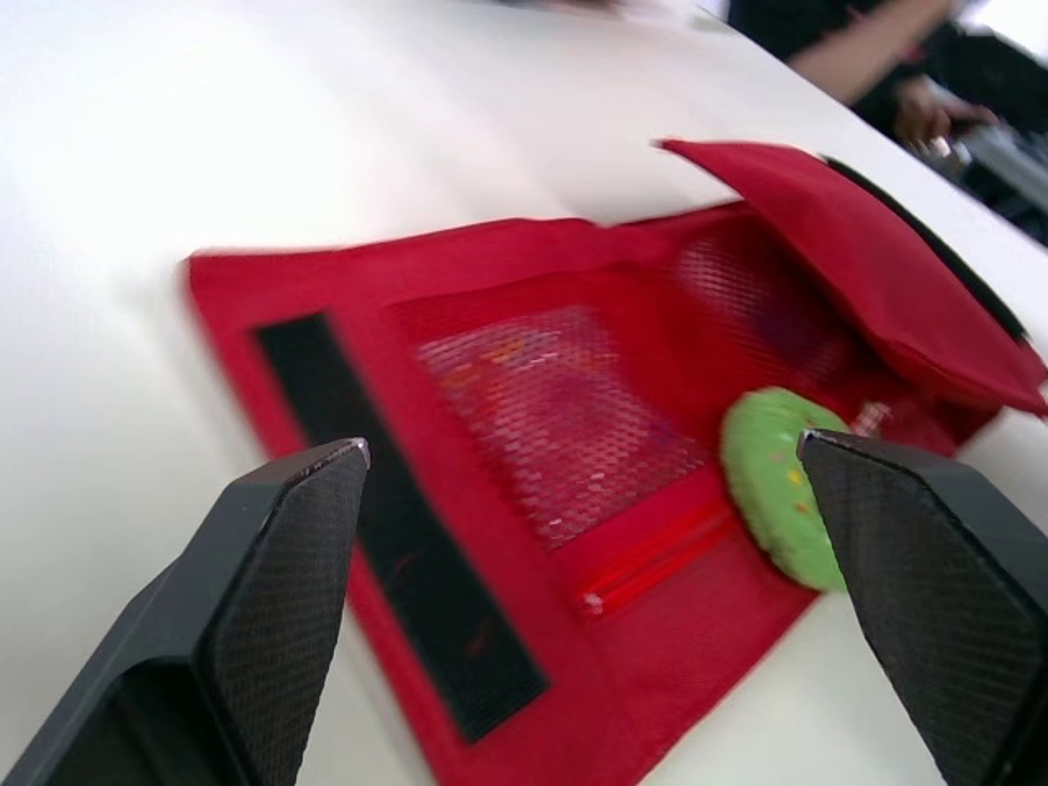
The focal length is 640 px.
Any idea how wide the red zip is (meters)? Tell me briefly.
Around 0.011 metres across.

I'd like the distance from the camera to the red zip. Report lengths in meters. Tell me briefly.
0.184 metres from the camera.

